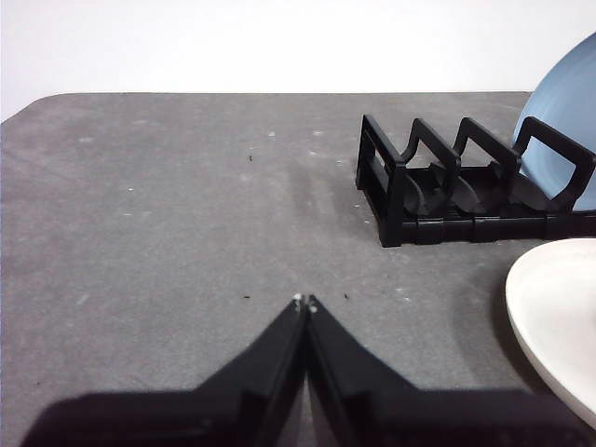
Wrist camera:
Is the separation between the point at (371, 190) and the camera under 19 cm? no
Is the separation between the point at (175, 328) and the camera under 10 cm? no
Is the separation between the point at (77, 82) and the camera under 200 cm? yes
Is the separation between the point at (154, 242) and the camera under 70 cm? yes
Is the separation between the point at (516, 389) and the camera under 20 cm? no
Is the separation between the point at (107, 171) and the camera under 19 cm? no
